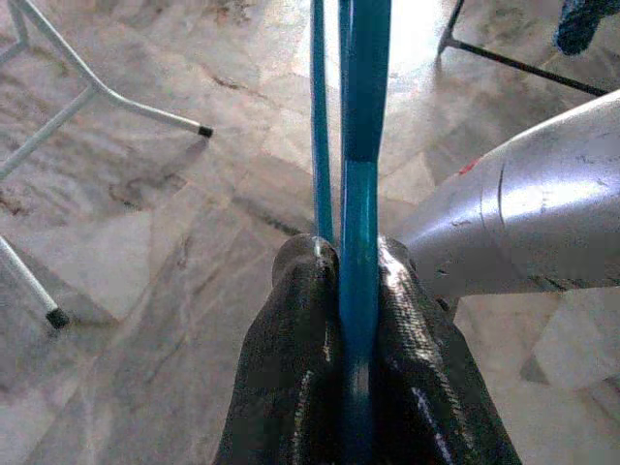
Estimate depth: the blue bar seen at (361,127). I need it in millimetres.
66 millimetres
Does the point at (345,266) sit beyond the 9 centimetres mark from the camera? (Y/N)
N
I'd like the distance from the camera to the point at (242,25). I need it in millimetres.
1096 millimetres
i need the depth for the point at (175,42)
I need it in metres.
1.046 metres
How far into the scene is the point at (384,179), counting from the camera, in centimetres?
88.1 centimetres
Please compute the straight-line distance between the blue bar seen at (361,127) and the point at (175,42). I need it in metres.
1.157 metres
